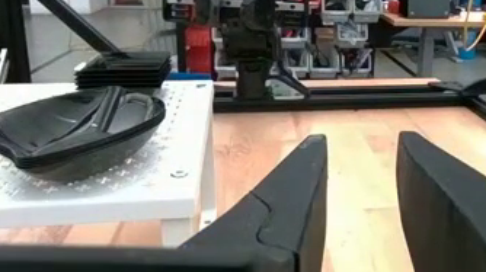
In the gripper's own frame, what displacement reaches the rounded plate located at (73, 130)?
left by 0.135 metres, down by 0.058 metres and forward by 0.121 metres
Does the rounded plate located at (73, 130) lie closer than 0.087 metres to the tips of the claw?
nope
